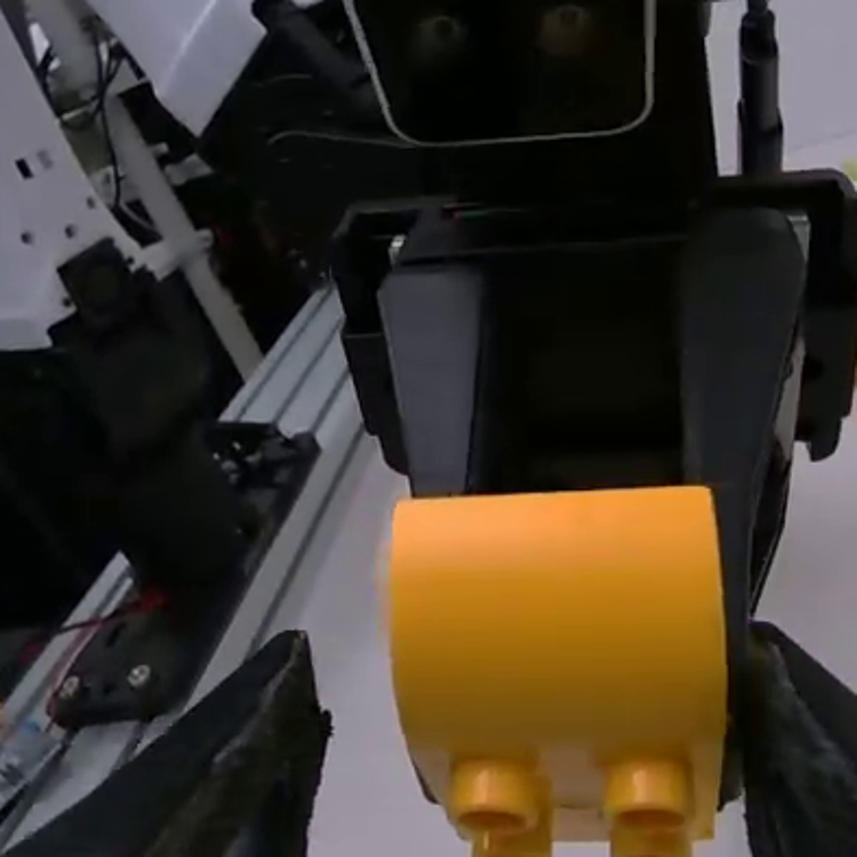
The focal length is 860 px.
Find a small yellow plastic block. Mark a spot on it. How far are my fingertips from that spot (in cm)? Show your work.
Where the fingertips would meet: pixel (530, 675), depth ≈ 9.5 cm
Small yellow plastic block: pixel (557, 618), depth ≈ 7.8 cm
Forward = object depth - fingertip depth = 7.8 - 9.5 = -1.7 cm
Right of the fingertips ≈ 0.2 cm
Down from the fingertips ≈ -1.1 cm
Total distance = √(forward² + right² + down²) = √((-1.7)² + 0.2² + (-1.1)²) = 2.0 cm
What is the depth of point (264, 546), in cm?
45.9
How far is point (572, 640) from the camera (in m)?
0.078
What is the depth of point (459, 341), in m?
0.138
